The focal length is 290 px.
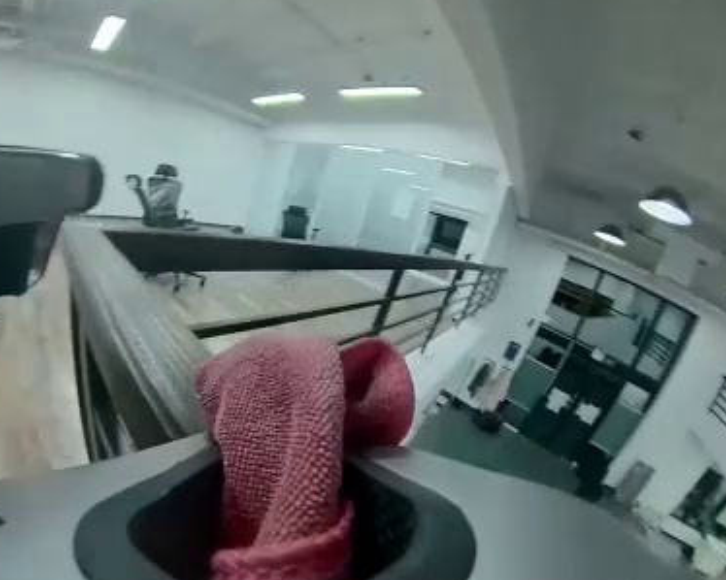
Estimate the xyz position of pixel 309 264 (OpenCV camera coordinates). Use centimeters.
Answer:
(-16.0, -7.8, 88.3)

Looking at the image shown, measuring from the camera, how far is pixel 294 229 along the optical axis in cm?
517.5

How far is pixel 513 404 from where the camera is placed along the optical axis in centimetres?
764.2

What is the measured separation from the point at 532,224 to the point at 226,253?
7.73 m

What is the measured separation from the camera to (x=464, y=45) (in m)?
1.38

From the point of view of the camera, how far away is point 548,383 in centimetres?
721.1

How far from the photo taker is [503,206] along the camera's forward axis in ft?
15.04

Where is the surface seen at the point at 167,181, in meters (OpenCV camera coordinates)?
(-2.679, -1.597, 3.396)

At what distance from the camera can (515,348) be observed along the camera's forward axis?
289.36 inches

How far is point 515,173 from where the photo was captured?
359.8 cm

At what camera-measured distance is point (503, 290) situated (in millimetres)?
7451

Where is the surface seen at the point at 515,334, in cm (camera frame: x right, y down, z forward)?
(387.3, 108.9, 736.5)

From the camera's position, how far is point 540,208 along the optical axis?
661.7cm
